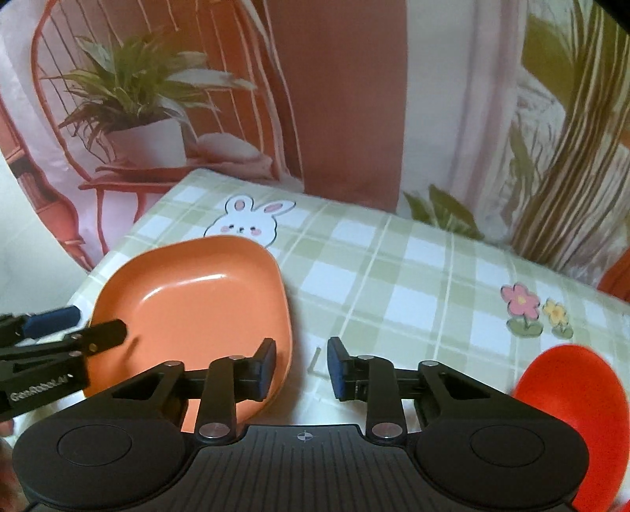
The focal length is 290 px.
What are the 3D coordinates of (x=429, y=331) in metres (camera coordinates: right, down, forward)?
(0.088, 0.039, 0.189)

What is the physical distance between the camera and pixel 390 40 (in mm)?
165

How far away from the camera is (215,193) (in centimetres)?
31.6

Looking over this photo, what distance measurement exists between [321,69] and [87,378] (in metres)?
0.286

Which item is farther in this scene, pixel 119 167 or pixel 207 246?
pixel 119 167

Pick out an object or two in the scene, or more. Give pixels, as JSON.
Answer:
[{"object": "red bowl", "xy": [570, 397]}]

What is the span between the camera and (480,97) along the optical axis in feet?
0.565

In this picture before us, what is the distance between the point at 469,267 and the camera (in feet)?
0.735

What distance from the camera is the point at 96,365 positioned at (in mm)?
158

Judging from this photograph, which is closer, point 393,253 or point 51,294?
point 393,253

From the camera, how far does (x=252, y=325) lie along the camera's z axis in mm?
183

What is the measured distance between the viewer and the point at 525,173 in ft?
0.661

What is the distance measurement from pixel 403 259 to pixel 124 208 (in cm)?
48.8

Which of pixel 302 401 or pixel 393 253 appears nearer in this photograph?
pixel 302 401

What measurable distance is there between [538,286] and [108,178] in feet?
2.059

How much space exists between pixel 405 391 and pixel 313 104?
0.256 m

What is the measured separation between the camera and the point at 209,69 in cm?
22.8

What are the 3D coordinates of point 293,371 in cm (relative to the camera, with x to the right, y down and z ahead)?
(-0.6, 6.1, 18.1)
